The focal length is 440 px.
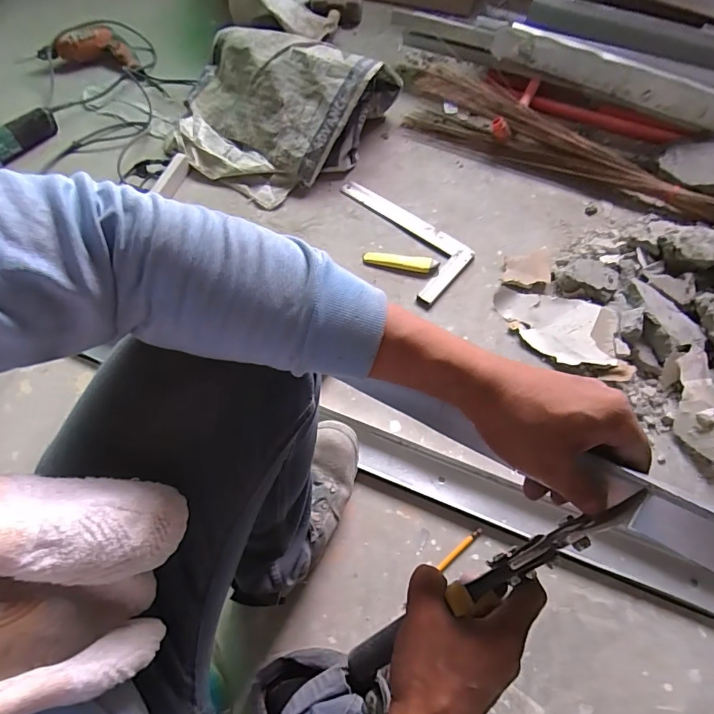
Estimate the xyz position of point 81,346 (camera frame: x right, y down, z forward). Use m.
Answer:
(-0.171, -0.006, 0.273)

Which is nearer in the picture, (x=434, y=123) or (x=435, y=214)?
(x=435, y=214)

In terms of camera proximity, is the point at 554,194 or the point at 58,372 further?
the point at 554,194

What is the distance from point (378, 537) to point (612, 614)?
0.360m

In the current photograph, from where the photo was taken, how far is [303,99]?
103.1 cm

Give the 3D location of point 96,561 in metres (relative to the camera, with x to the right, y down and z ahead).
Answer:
(-0.137, 0.108, 0.226)

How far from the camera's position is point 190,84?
1210mm

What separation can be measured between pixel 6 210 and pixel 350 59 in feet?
3.235

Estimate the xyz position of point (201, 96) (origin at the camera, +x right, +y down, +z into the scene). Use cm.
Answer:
(-39.4, -65.5, 114.5)

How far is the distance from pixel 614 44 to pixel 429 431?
959 millimetres

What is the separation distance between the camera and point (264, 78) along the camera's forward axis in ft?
3.507

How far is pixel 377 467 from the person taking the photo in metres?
0.754

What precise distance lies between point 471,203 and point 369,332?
0.846 m

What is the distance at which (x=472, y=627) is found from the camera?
0.292 meters

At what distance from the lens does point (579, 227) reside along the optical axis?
0.965 meters

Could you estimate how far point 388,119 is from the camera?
3.726ft

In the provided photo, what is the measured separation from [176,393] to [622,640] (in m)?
0.710

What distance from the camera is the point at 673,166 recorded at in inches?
38.35

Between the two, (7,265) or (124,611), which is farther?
(124,611)

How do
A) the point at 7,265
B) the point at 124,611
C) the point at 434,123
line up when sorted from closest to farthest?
the point at 7,265 → the point at 124,611 → the point at 434,123

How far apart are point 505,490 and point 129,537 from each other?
0.622 meters

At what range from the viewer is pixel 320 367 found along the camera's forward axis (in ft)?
0.965

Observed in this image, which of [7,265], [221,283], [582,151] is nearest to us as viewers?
[7,265]
